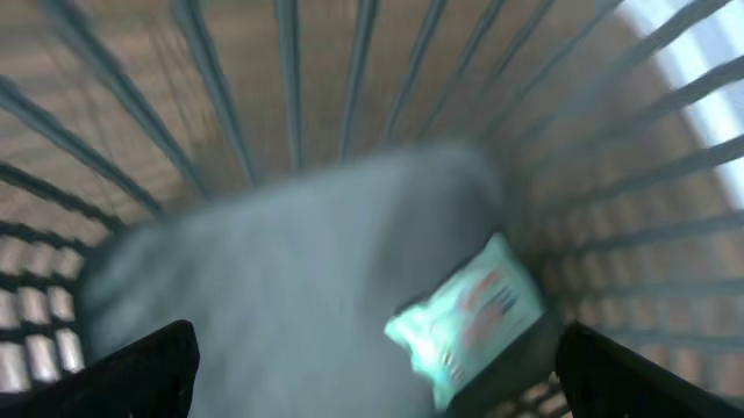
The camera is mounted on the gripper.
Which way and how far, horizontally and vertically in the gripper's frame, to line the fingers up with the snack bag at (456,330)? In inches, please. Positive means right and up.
2.6, -5.8
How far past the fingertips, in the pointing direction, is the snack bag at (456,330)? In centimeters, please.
15.9
